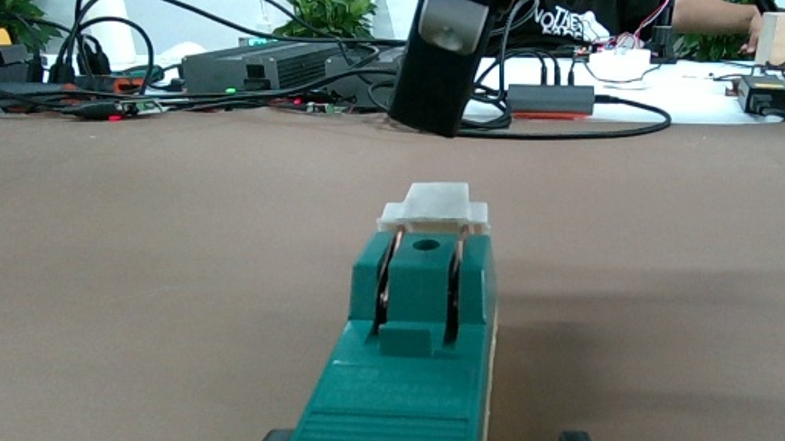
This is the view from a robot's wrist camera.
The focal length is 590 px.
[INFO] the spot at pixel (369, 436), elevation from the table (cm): 3.1
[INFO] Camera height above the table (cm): 12.6
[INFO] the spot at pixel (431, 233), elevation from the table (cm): 4.9
